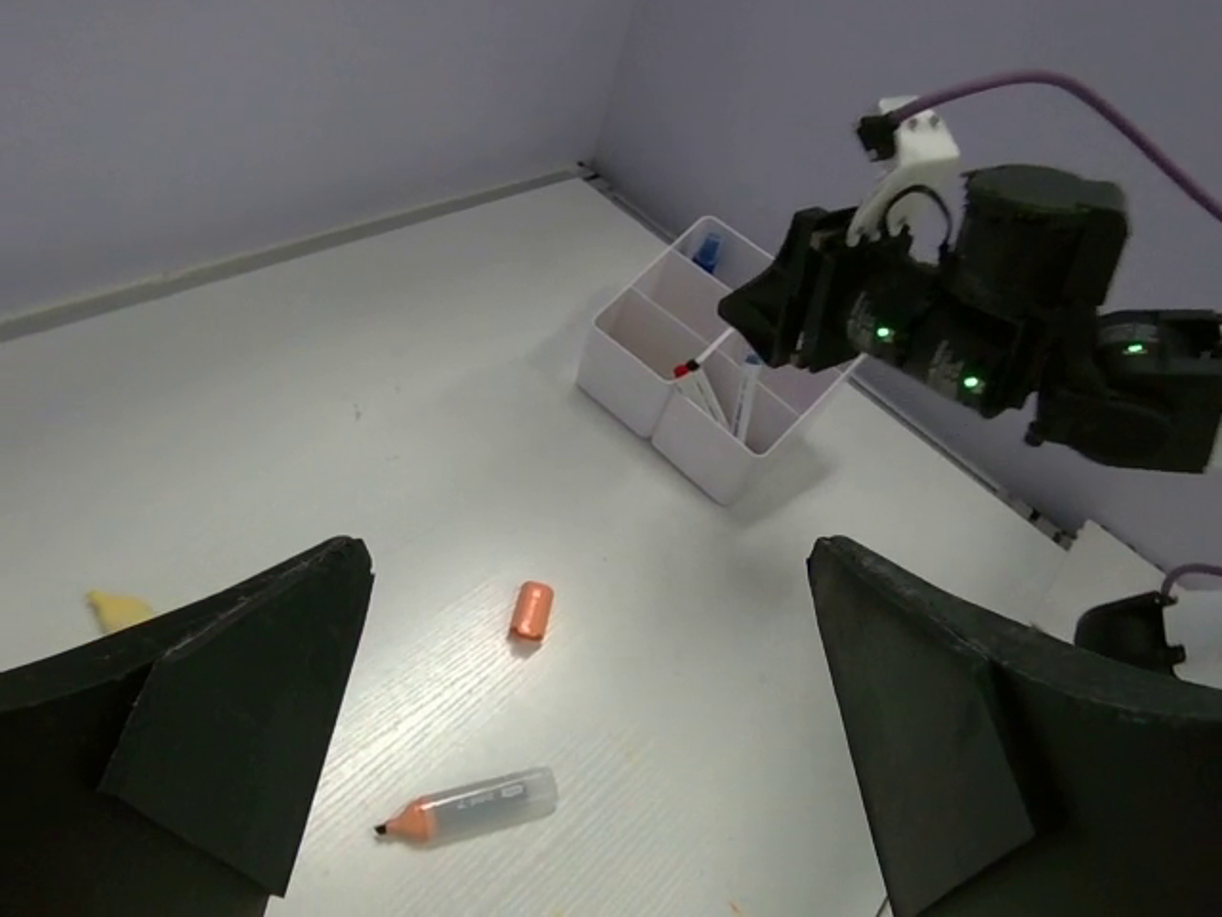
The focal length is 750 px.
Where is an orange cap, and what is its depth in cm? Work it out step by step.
Pixel: (531, 612)
Edge pixels: (525, 638), (539, 583)
Apparent size = √((539 − 525)² + (638 − 583)²) = 57 px
Physical size ≈ 4.0 cm
Depth = focal length × physical size / apparent size = 750 × 4.0 / 57 = 52.6 cm
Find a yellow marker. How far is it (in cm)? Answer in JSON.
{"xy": [117, 612], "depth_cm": 43.0}
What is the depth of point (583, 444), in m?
0.640
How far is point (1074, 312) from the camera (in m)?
0.355
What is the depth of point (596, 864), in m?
0.427
